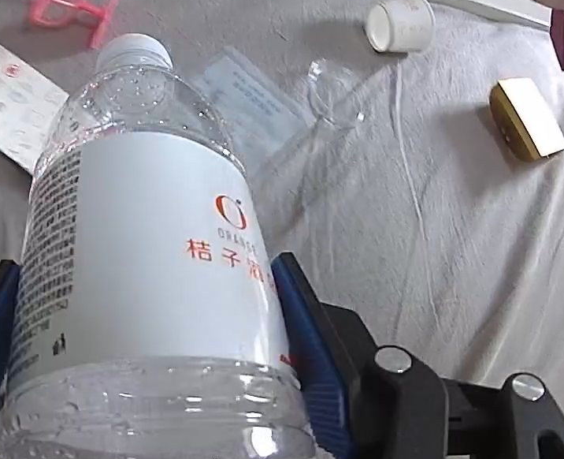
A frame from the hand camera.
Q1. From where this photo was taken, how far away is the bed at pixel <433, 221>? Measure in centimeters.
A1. 42.4 cm

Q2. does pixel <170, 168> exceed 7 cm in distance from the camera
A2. yes

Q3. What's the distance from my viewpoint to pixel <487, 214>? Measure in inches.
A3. 18.4 in

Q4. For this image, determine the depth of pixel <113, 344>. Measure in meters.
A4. 0.075 m

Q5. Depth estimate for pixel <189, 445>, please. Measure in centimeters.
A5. 7.0 cm

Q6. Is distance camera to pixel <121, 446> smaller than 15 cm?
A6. yes

